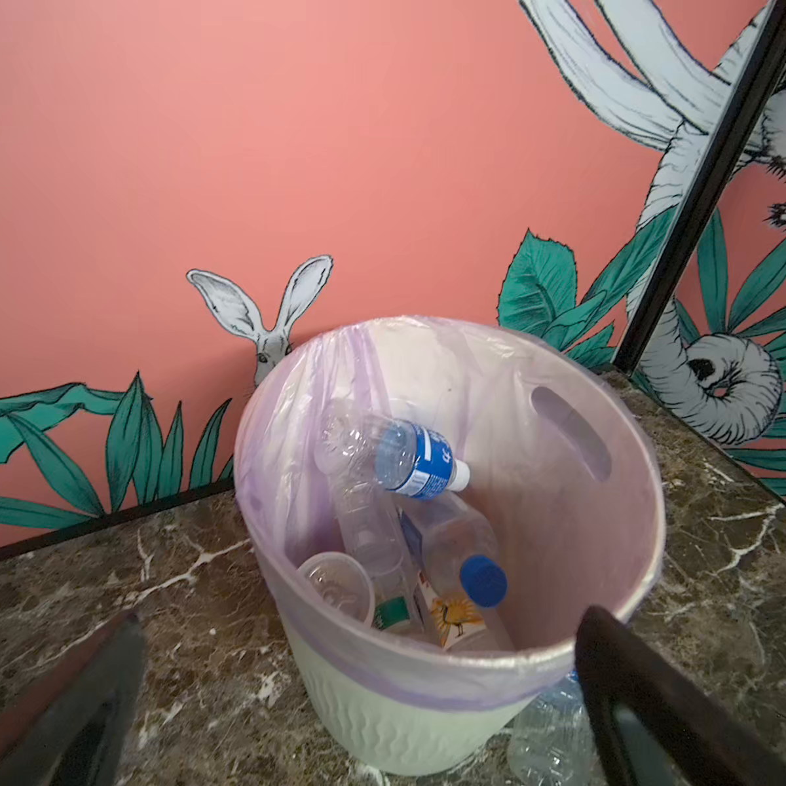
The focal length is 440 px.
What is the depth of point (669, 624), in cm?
48.9
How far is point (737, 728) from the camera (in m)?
0.064
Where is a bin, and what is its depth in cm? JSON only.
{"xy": [549, 440], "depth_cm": 36.7}
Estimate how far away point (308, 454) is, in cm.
39.8
